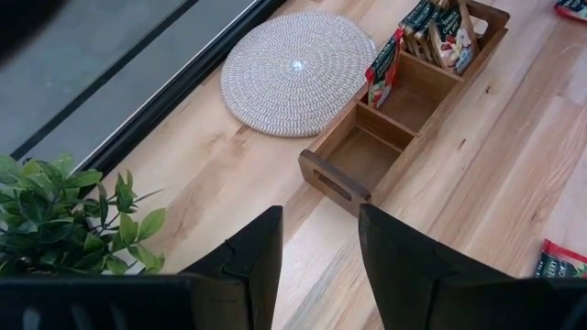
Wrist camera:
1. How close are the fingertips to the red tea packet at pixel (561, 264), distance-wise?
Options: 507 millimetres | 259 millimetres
259 millimetres
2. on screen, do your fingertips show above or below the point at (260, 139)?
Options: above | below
below
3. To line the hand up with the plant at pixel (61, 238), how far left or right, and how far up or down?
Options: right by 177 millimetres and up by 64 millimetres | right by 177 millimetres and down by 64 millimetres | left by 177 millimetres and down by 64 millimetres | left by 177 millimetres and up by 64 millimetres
left by 177 millimetres and down by 64 millimetres
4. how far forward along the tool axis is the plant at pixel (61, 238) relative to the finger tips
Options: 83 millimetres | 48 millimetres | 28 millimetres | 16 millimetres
83 millimetres
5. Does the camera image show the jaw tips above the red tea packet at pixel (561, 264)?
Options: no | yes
yes
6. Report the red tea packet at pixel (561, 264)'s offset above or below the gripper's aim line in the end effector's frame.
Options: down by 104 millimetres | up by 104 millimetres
down by 104 millimetres
